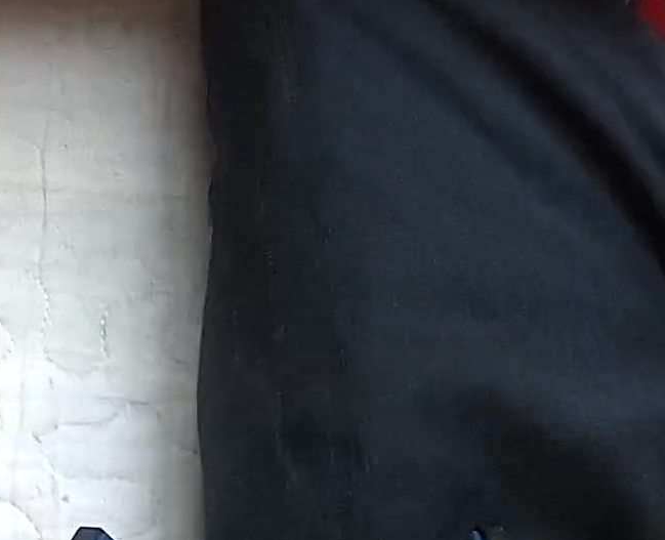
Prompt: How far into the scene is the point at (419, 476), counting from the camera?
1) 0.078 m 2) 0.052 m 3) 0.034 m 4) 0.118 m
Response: 4)

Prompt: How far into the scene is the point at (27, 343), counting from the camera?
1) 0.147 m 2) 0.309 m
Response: 1)

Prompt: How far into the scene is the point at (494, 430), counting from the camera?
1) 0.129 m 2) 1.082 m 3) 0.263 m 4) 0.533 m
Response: 1)

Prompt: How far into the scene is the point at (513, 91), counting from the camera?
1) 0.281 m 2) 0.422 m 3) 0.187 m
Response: 3)

